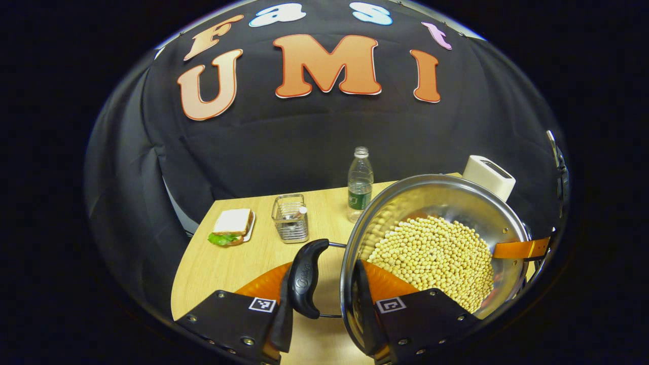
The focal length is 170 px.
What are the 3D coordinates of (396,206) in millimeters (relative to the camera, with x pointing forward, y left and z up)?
(179, -86, -28)

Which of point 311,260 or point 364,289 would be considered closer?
point 364,289

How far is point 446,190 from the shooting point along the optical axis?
7.08 inches

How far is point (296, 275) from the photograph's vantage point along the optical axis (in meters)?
0.102

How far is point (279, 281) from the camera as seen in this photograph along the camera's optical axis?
9.4 centimetres

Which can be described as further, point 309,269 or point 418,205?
point 418,205

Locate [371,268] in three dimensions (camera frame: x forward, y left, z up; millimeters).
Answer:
(110, -38, -75)

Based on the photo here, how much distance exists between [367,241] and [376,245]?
2.4 centimetres

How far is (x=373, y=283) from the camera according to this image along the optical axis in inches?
3.52

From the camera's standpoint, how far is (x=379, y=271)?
0.103 metres

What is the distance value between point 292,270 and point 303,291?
0.066 ft

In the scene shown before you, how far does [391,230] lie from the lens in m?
0.194

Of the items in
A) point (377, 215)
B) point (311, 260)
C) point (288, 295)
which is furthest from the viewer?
point (377, 215)

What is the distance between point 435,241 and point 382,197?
0.122 meters

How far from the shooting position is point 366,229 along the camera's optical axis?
135mm

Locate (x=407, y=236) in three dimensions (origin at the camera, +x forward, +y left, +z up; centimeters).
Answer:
(18.5, -11.0, -7.7)

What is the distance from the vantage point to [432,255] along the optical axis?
0.163 m

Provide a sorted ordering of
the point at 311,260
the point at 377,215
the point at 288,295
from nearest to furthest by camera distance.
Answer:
the point at 288,295
the point at 311,260
the point at 377,215

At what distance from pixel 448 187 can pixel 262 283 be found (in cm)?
24.3

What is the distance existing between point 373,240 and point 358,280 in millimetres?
82

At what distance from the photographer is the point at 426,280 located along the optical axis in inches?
5.39
